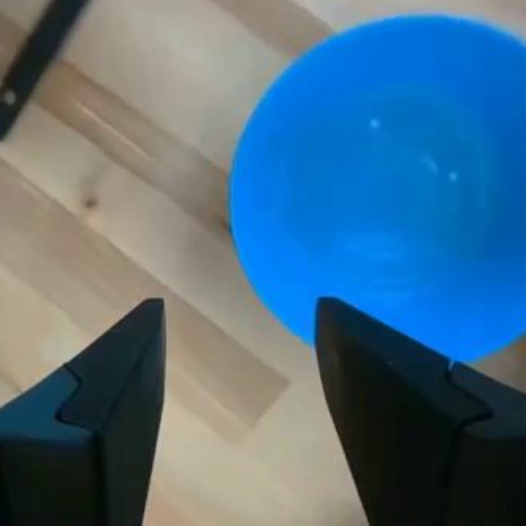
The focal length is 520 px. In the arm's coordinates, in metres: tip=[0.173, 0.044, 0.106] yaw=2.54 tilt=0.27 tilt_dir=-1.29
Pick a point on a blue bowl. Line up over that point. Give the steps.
Blue bowl: at (419, 170)
Where the gripper would land: (285, 237)
Error right in the picture ≈ 0.052 m
Error up in the picture ≈ 0.027 m
Picture right, in the arm's axes = (cos(yaw), sin(yaw)) = (cos(2.54), sin(2.54)) = (-0.824, 0.566)
Picture up, in the arm's axes = (-sin(yaw), cos(yaw)) = (-0.566, -0.824)
Move = error right * picture right + error up * picture up = 0.052 * (-0.824, 0.566) + 0.027 * (-0.566, -0.824) = (-0.058, 0.007) m
New position = tip + move = (0.173, 0.044) + (-0.058, 0.007) = (0.115, 0.051) m
Distance to move = sqrt((-0.058)^2 + 0.007^2) = 0.058 m
Already lined up (within 0.02 m)? 0.058 >= 0.02, so no
